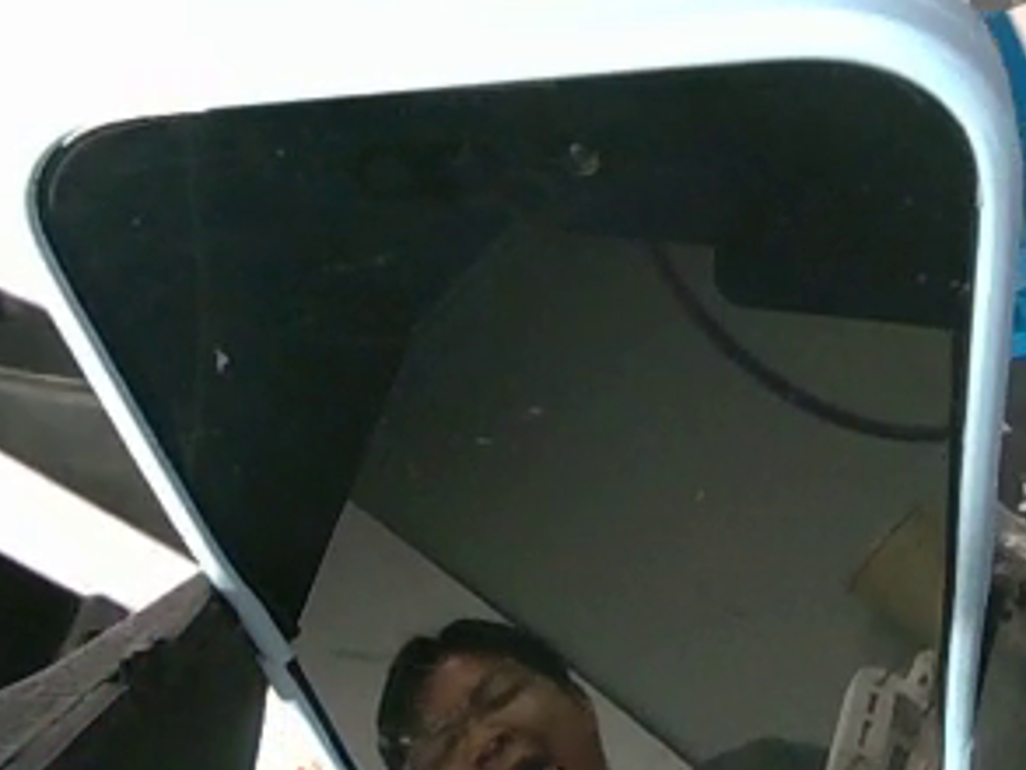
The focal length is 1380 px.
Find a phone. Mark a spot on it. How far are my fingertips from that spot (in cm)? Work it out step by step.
Where the fingertips would meet: pixel (621, 599), depth: about 14.9 cm
Phone: pixel (544, 330), depth: about 11.3 cm
Forward = object depth - fingertip depth = 11.3 - 14.9 = -3.6 cm
Right of the fingertips: about -0.6 cm
Down from the fingertips: about -2.7 cm
Total distance = sqrt(forward^2 + right^2 + down^2) = sqrt((-3.6)^2 + (-0.6)^2 + (-2.7)^2) = 4.5 cm
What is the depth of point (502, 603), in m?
0.139
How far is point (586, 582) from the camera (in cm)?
13.5
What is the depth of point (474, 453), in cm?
12.4
